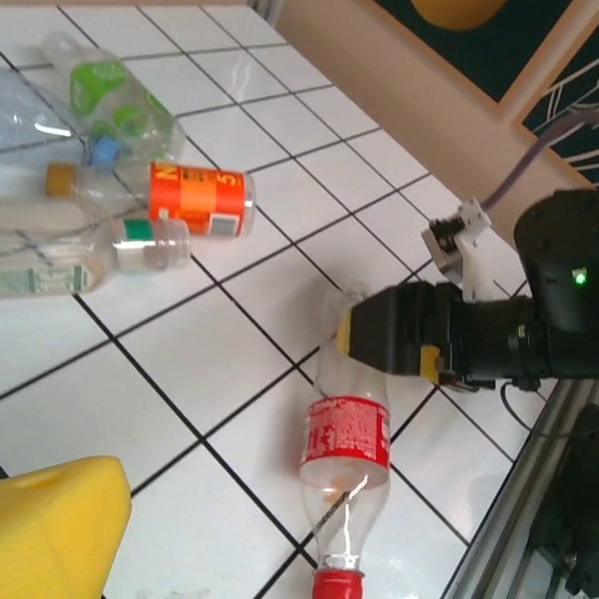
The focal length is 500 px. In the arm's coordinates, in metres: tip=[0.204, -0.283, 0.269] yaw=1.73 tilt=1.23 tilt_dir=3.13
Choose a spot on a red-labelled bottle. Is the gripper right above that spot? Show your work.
Red-labelled bottle: pixel (345, 437)
Where the gripper would land: below the image
Gap right in the image ~ 0.080 m
Gap up in the image ~ 0.116 m
Image right, in the arm's axes = (cos(yaw), sin(yaw)) = (cos(1.73), sin(1.73)) = (-0.159, 0.987)
Image up, in the arm's axes = (-sin(yaw), cos(yaw)) = (-0.987, -0.159)
Move = gap right * image right + gap up * image up = 0.080 * (-0.159, 0.987) + 0.116 * (-0.987, -0.159) = (-0.127, 0.061) m
Target = tip + move = (0.204, -0.283) + (-0.127, 0.061) = (0.077, -0.222) m
Length of the move = sqrt((-0.127)**2 + 0.061**2) = 0.141 m
Lined up (within 0.02 m)? 0.141 >= 0.02, so no
